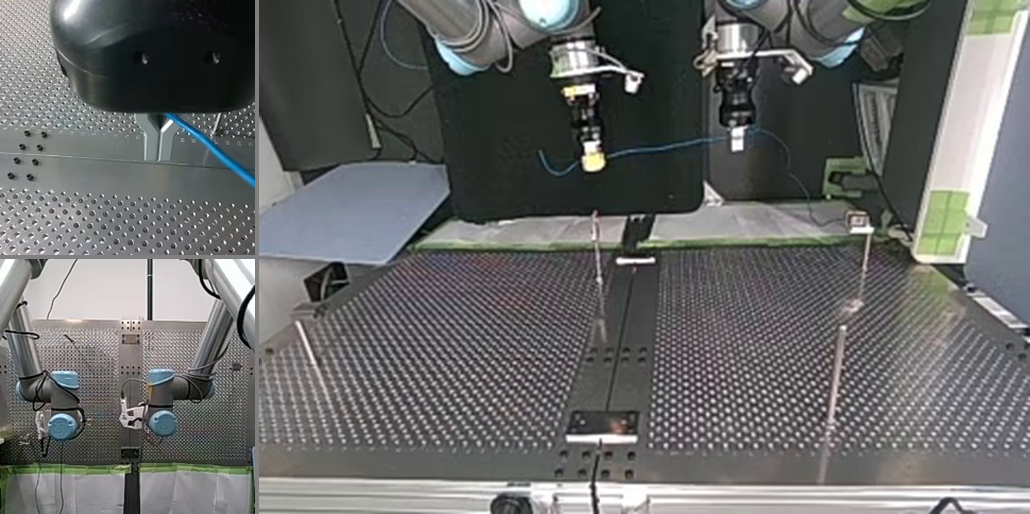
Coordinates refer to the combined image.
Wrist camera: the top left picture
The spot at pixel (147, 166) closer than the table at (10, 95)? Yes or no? Yes
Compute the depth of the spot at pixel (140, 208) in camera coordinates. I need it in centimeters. 48.3 cm
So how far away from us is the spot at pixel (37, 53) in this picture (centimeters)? 74.1 cm
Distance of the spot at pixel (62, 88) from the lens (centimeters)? 66.3 cm
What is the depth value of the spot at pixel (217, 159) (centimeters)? 54.6 cm
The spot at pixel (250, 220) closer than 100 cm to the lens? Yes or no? Yes
